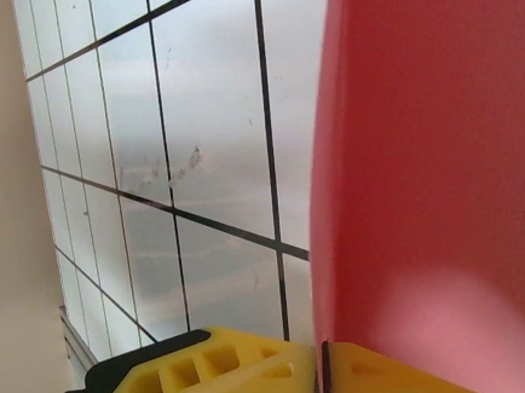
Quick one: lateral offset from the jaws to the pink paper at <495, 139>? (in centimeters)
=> Right 3.7 centimeters
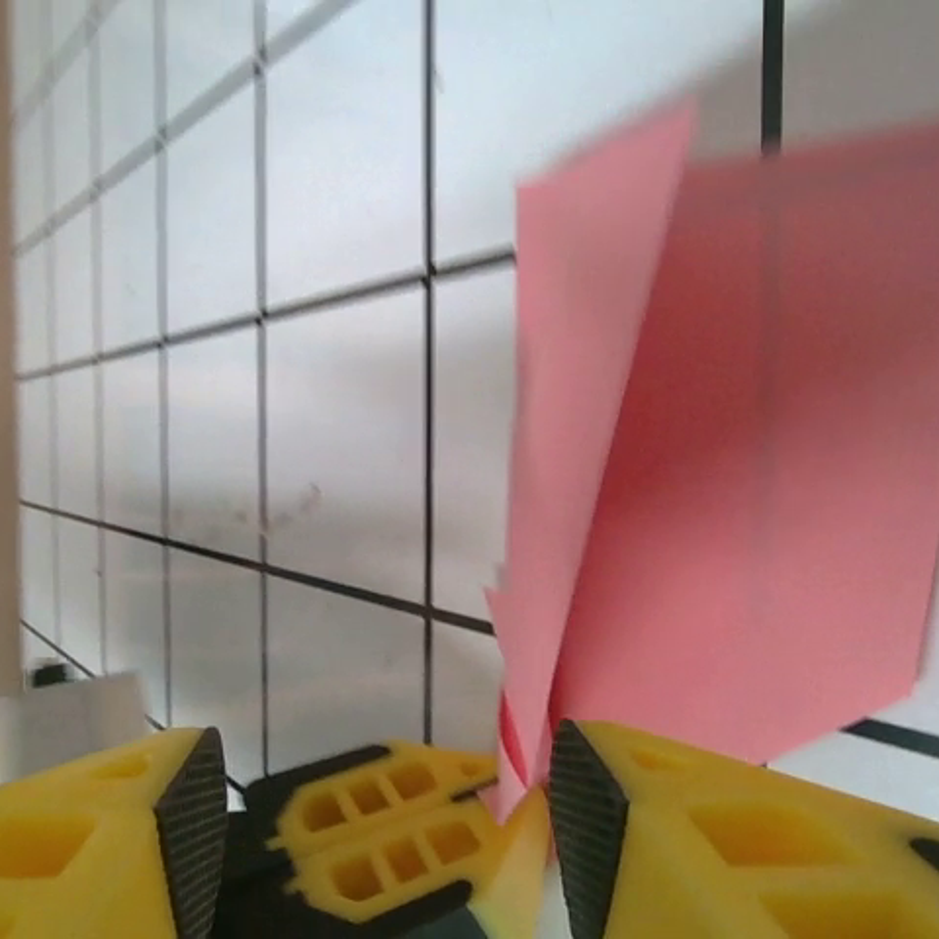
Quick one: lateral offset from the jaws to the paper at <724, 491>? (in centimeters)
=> Right 7.1 centimeters
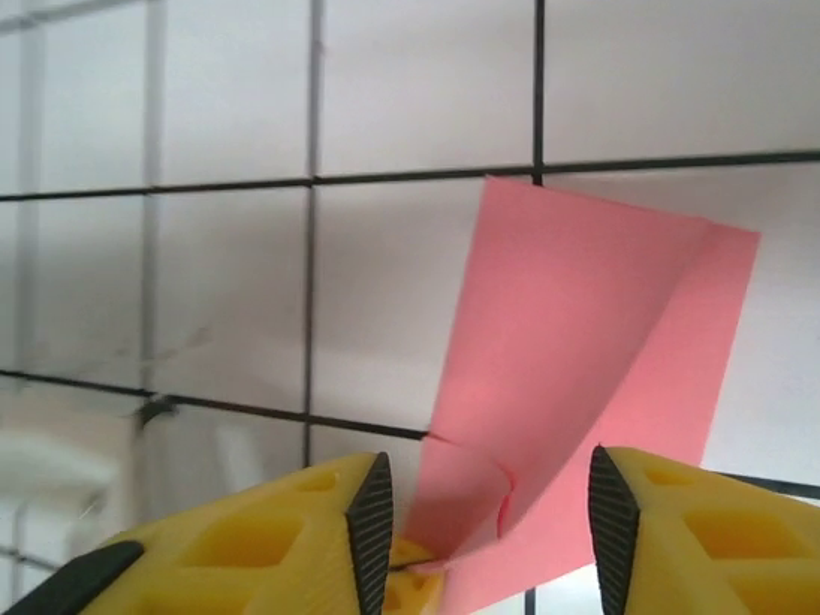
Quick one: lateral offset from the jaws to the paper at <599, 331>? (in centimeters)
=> Right 3.9 centimeters
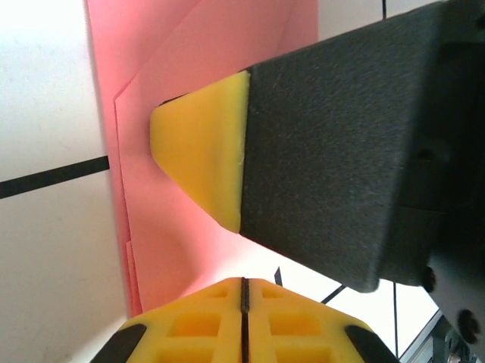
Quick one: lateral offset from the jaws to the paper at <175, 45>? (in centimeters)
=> Left 2.2 centimeters
